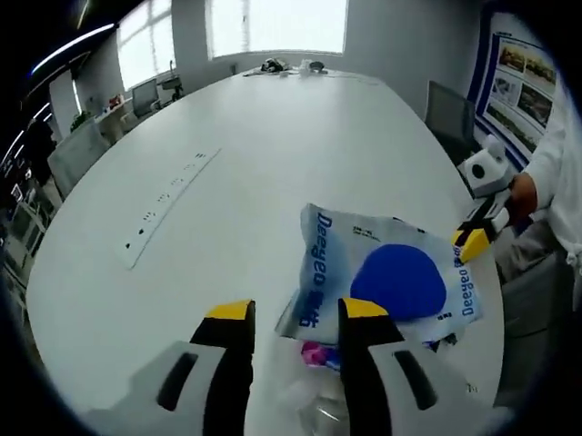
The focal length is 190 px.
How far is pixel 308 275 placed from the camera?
0.414ft

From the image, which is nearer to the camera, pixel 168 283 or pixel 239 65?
pixel 168 283

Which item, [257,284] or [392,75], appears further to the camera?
[392,75]

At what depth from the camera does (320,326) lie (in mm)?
119

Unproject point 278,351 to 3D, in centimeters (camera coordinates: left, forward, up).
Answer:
(1.7, 14.8, -12.8)

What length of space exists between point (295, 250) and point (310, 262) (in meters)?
0.09

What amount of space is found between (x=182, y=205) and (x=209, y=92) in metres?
0.85

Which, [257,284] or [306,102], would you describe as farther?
[306,102]

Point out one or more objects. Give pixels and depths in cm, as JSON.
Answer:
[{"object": "long white oval table", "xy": [272, 145], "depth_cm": 37.0}]

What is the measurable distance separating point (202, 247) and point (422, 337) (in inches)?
10.16

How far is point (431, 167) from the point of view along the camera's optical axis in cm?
35.7

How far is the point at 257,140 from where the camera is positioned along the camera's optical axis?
38.6 cm

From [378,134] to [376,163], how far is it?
0.15 m

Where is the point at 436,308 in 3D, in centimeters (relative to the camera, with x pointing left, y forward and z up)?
(-13.3, 13.2, -8.8)

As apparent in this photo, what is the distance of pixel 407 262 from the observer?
0.508 ft

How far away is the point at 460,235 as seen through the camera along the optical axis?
0.19 metres

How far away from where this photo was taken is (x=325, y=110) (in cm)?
52.5

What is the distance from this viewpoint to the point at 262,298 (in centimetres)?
18.3
